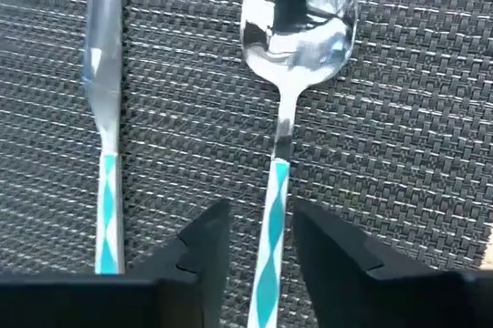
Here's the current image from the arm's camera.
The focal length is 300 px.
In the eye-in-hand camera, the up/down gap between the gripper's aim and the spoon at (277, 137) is one inch up.
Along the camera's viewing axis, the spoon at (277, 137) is five inches out.
